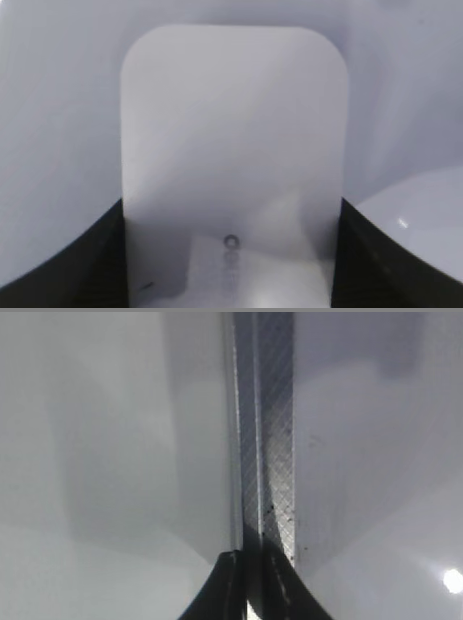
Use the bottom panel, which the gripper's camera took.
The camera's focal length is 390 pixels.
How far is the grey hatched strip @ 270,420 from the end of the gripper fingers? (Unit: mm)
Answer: 50 mm
